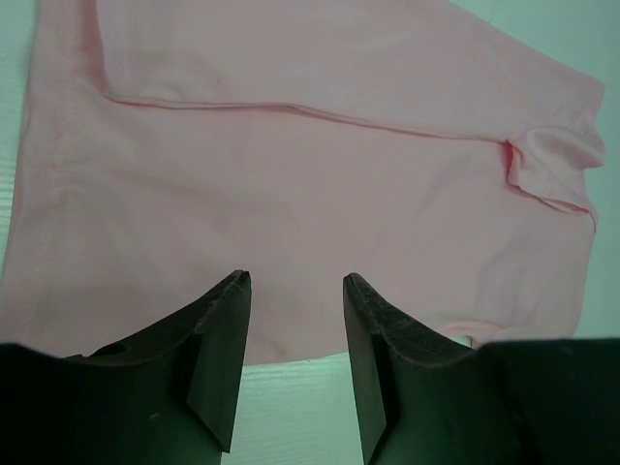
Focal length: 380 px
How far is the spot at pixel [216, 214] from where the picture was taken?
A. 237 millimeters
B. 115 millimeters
A
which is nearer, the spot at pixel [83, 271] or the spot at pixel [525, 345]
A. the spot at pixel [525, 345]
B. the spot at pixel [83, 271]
A
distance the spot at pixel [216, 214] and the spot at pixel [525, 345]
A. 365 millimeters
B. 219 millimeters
B
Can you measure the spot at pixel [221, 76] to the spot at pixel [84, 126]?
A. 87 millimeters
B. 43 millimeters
A
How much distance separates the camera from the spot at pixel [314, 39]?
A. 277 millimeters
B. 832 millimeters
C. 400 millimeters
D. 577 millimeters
A
